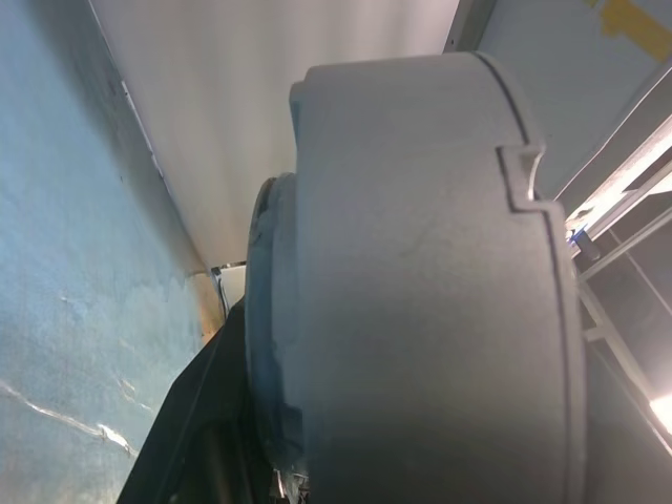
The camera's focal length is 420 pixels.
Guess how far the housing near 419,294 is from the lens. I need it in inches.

About 2.3in

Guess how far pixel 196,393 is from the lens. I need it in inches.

About 2.6in

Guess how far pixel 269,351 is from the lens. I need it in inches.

About 2.6in

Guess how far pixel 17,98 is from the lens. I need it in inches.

About 9.1in

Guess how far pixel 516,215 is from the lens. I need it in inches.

About 2.4in

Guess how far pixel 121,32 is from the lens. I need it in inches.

About 19.2in

